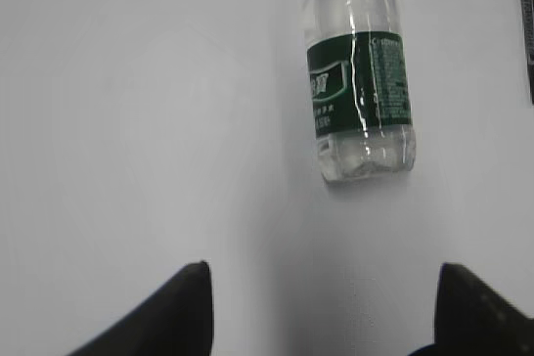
end effector to the bottle axial: 165 mm.
pre-approach fingertip alignment for the bottle: Right: 22 mm and up: 21 mm.
